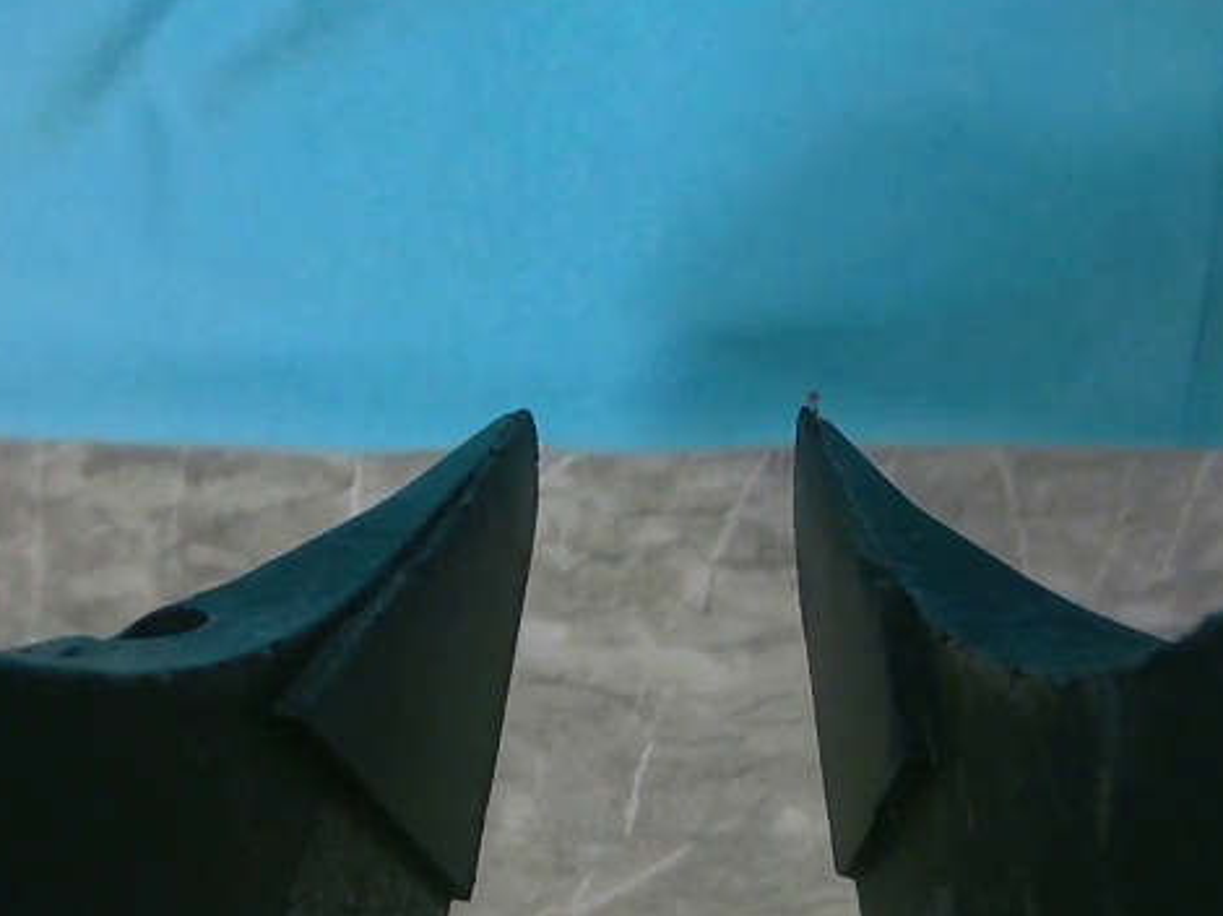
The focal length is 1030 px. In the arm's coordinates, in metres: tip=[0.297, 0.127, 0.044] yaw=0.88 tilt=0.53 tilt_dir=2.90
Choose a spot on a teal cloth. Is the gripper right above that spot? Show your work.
Teal cloth: at (349, 71)
Going straight down, the gripper lands at: (712, 353)
Error right in the picture: about -0.062 m
Error up in the picture: about 0.046 m
Picture right, in the arm's axes = (cos(yaw), sin(yaw)) = (cos(0.88), sin(0.88)) = (0.637, 0.771)
Picture up, in the arm's axes = (-sin(yaw), cos(yaw)) = (-0.771, 0.637)
Move = error right * picture right + error up * picture up = -0.062 * (0.637, 0.771) + 0.046 * (-0.771, 0.637) = (-0.075, -0.019) m
Target = tip + move = (0.297, 0.127) + (-0.075, -0.019) = (0.222, 0.108) m
Length of the move = sqrt((-0.075)^2 + (-0.019)^2) = 0.077 m
Lined up (within 0.02 m)? 0.077 >= 0.02, so no
